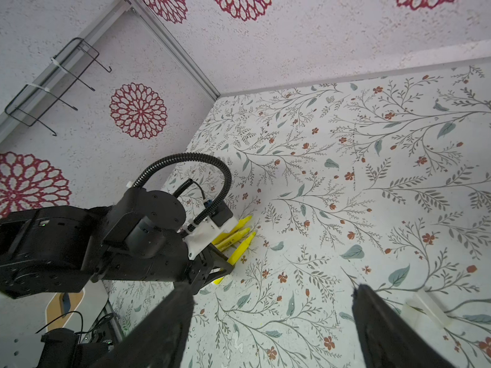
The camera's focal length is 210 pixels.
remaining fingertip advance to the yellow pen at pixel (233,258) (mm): 225
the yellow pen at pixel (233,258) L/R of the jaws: left
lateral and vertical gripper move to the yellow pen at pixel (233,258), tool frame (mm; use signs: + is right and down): (-78, 211)
